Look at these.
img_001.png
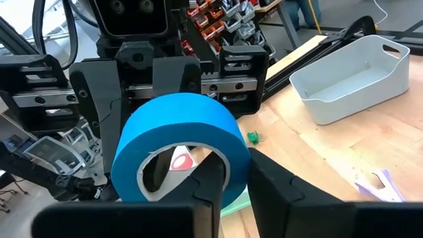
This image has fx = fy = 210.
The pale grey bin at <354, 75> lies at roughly 51 cm from the camera.
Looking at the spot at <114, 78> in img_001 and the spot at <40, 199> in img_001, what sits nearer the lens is the spot at <114, 78> in img_001.
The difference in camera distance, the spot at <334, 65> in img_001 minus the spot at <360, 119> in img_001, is 8 cm.
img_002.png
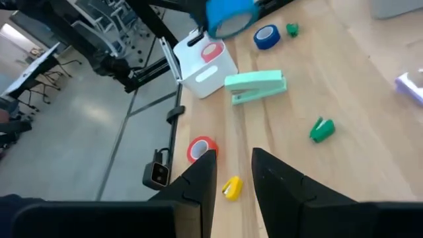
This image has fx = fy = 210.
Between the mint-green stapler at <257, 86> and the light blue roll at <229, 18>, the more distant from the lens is the mint-green stapler.
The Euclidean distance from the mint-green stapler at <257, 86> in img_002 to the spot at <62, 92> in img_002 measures 629 cm.
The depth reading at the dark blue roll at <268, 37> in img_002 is 50 cm.
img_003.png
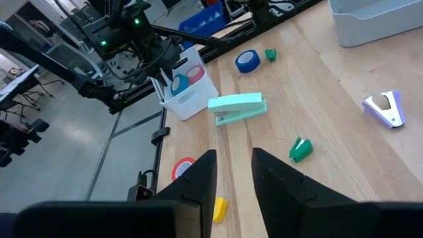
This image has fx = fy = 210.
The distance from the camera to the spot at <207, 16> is 237 cm.
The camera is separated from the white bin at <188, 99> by 51 cm.
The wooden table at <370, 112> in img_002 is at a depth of 31 cm.
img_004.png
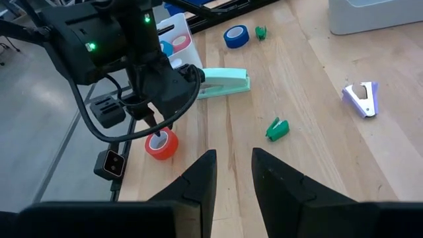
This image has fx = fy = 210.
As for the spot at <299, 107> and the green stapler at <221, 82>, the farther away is the green stapler at <221, 82>.
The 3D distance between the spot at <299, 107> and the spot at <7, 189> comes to 284 cm.
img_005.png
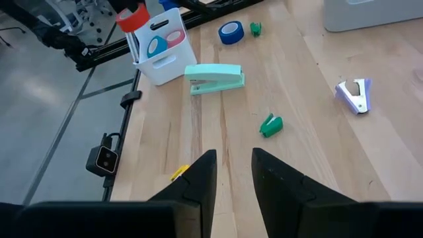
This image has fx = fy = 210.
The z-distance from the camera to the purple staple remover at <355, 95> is 32 cm.
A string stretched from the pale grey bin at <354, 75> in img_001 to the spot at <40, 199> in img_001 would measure 497 cm.
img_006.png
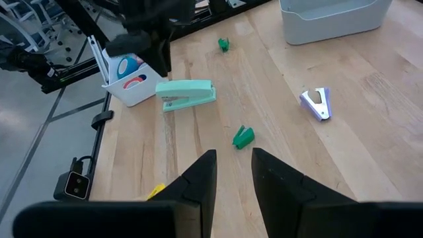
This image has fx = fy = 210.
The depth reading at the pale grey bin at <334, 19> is 40 cm.
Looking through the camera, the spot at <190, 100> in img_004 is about 28 cm away.
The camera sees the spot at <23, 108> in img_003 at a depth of 510 cm.
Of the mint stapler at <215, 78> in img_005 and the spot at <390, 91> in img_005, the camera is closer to the spot at <390, 91> in img_005.
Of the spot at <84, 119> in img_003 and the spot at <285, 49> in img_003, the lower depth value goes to the spot at <285, 49> in img_003.
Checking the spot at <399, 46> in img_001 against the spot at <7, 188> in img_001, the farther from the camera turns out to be the spot at <7, 188> in img_001.
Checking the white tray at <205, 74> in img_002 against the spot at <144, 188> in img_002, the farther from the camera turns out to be the spot at <144, 188> in img_002.
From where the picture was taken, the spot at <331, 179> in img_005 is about 28 cm away.
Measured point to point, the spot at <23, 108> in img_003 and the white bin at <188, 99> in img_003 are 642 cm apart.
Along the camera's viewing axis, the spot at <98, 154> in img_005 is 39 cm out.
